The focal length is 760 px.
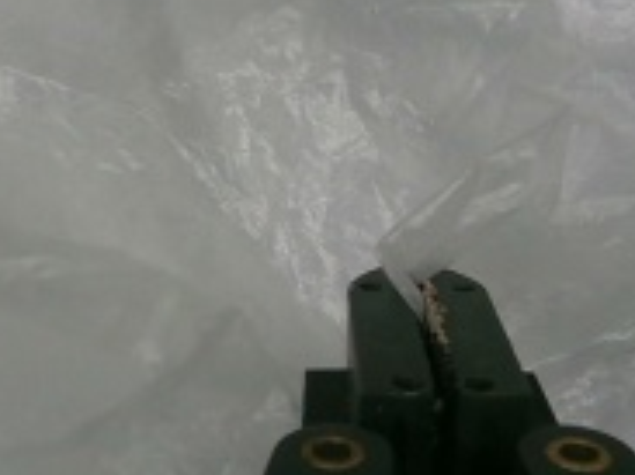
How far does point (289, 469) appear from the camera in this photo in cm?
6.5

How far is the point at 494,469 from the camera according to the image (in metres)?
0.07

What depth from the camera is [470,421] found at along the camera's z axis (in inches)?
2.87

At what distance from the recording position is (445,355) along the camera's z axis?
8.2cm

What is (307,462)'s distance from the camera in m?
0.07

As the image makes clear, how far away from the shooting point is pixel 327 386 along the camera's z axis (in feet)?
0.28

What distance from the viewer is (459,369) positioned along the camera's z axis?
0.254ft
